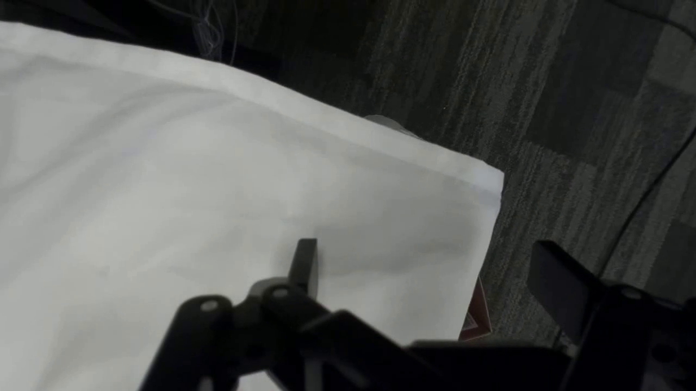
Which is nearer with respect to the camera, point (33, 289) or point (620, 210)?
point (33, 289)

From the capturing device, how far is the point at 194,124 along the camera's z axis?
167 mm

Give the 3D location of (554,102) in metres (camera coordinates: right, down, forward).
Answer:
(0.568, -0.265, 1.109)

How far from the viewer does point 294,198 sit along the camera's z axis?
0.17 metres

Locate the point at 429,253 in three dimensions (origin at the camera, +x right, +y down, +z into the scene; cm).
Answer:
(3.6, 2.5, 18.1)

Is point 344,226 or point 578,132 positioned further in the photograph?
point 578,132

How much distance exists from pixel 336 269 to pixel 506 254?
1.08m

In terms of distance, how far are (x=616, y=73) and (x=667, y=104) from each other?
0.18m

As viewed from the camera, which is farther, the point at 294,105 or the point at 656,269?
the point at 656,269

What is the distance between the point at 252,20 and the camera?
1.04 m

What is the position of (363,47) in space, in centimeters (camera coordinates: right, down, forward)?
(3.5, -40.1, 106.3)

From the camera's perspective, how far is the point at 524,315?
3.857 feet

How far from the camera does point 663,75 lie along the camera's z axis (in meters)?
1.12

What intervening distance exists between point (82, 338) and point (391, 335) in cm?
13.7

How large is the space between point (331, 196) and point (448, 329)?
83 millimetres

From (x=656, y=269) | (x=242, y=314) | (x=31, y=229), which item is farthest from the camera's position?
(x=656, y=269)

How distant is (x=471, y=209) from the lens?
180 millimetres

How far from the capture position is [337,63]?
1.06 metres

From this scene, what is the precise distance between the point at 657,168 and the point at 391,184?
1298 millimetres

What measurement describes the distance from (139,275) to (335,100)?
0.95 meters

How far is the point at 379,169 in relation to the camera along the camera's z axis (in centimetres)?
17.6

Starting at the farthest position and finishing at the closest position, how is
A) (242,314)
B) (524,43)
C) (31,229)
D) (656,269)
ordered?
(656,269)
(524,43)
(31,229)
(242,314)

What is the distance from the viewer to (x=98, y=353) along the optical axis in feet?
0.58
